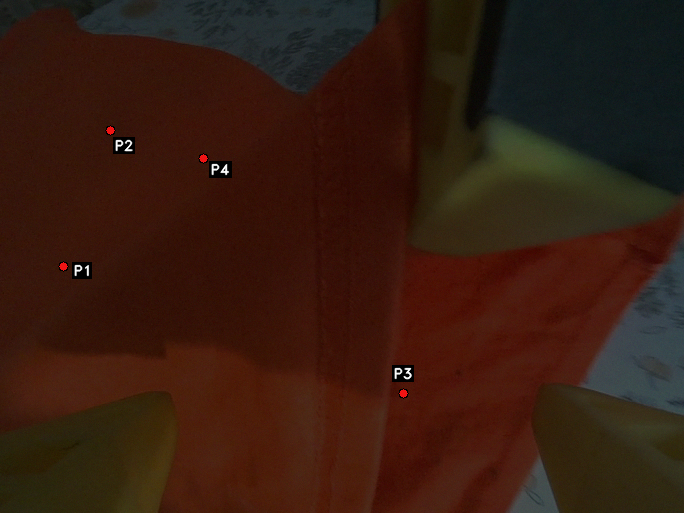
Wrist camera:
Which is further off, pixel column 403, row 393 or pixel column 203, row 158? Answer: pixel column 203, row 158
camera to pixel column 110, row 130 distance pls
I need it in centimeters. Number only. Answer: 30.0
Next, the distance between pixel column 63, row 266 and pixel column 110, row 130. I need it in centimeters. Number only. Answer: 11.4
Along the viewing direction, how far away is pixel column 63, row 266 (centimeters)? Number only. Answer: 24.1
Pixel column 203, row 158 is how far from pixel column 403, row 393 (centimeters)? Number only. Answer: 20.0
